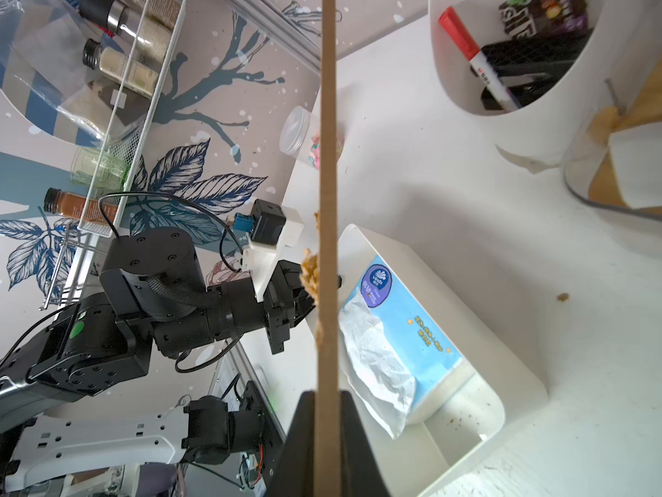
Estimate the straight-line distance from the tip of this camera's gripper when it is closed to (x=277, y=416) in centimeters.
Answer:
49.8

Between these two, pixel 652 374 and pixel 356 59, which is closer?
pixel 652 374

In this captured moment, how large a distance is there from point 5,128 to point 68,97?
0.529ft

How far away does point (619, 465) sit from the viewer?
0.196 meters

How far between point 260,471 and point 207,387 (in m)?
0.396

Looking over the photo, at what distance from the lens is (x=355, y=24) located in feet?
1.944

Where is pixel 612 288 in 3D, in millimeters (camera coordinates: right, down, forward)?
(213, 28, 217)

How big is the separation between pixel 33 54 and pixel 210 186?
1.126 feet

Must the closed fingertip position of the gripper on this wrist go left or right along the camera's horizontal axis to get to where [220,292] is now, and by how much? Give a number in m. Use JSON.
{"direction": "left", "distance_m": 0.109}

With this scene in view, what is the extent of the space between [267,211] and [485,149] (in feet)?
0.841

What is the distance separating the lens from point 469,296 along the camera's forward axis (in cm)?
29.8

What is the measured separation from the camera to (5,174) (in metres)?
0.500

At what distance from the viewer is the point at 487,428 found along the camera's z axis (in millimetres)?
257

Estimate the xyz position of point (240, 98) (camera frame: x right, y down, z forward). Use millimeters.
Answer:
(-222, -343, 674)

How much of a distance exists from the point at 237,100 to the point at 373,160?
41.2 cm

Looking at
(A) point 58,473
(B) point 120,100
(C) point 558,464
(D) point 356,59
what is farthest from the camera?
(D) point 356,59

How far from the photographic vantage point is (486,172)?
0.314 meters

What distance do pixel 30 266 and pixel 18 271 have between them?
0.020 metres

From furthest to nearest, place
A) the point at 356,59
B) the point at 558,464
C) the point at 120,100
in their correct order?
1. the point at 356,59
2. the point at 120,100
3. the point at 558,464

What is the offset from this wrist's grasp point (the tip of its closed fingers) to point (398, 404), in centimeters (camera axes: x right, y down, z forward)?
(6.2, 8.0, 15.7)

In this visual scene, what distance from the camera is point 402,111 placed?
444 millimetres

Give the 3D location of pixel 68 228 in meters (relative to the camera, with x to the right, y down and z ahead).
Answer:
(-0.526, -0.038, 0.542)

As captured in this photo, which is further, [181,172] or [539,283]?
[181,172]

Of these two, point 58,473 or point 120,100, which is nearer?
point 58,473

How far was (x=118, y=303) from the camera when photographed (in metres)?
0.224

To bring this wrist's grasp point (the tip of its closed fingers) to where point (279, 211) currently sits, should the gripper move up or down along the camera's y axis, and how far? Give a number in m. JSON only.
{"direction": "up", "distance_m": 0.080}

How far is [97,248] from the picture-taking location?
557 mm
